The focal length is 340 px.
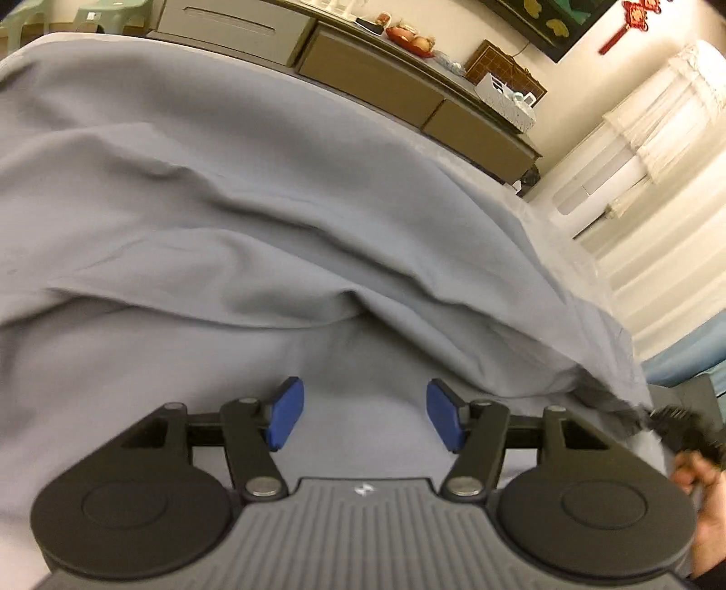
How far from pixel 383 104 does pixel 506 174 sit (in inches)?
27.62

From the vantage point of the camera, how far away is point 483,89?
117.9 centimetres

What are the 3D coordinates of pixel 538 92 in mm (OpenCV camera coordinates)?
(939, -1190, 1392)

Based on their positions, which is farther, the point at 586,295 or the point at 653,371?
the point at 653,371

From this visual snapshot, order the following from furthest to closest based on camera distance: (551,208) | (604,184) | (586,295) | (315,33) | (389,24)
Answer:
(551,208) → (604,184) → (389,24) → (315,33) → (586,295)

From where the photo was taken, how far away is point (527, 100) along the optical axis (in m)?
1.231

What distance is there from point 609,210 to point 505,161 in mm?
765

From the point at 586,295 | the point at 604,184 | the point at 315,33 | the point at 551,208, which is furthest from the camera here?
the point at 551,208

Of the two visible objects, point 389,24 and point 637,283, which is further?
point 637,283

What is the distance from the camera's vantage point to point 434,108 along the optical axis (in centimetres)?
121.9

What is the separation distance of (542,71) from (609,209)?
2.853 ft

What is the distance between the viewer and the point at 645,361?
52.70 inches

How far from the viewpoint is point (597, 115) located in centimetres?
145.6

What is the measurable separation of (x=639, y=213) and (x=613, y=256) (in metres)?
0.318

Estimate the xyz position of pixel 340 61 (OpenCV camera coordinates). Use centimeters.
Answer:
(-10.2, -95.9, 104.5)

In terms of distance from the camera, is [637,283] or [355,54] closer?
[355,54]

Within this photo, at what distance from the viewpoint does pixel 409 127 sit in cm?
130.4

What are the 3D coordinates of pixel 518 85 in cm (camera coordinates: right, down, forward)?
(81.1, -119.6, 137.8)

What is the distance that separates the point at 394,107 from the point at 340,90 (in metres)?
0.239

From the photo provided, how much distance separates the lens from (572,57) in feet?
3.909

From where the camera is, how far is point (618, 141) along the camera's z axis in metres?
1.244

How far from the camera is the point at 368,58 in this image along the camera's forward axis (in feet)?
3.410

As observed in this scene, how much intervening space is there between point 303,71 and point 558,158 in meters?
1.632
